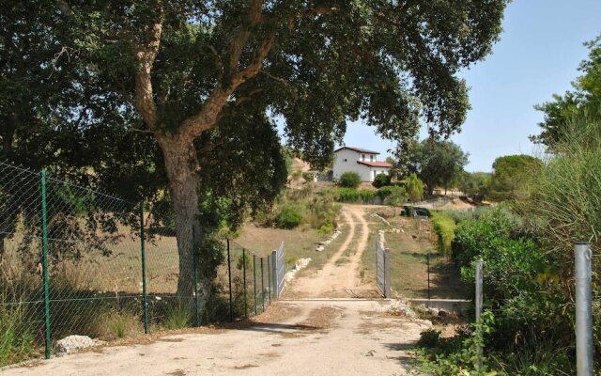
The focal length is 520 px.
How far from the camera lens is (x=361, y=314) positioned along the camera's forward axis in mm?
16281

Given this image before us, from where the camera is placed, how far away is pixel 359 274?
2706cm

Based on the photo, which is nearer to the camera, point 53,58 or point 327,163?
point 53,58

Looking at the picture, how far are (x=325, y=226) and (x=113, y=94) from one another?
114 ft

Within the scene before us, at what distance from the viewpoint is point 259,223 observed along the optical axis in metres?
45.5

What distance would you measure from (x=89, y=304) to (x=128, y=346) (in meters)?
1.51

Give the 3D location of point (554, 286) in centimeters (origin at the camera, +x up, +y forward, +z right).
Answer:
(-104, 552, 269)

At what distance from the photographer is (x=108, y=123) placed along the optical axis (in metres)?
13.4

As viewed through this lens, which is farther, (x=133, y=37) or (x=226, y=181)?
(x=226, y=181)

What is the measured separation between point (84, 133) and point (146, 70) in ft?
9.64

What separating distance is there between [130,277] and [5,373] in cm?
705

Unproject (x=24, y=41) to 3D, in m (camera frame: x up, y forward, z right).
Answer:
(3.23, 11.53, -6.09)

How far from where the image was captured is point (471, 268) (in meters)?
6.79

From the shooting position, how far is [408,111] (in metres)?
12.6

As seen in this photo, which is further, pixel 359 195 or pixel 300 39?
pixel 359 195

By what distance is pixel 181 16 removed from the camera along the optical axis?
12328 millimetres

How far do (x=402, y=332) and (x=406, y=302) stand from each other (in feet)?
26.7

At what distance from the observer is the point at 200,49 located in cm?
1188

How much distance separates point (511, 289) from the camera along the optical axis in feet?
20.0

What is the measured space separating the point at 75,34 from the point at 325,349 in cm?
739

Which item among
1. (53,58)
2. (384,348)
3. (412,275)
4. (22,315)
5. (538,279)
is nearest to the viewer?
(538,279)

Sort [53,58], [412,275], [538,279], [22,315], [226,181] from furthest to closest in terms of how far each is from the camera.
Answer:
[412,275] > [226,181] > [53,58] > [22,315] > [538,279]

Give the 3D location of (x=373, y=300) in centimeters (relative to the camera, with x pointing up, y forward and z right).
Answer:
(-438, 2034, 284)
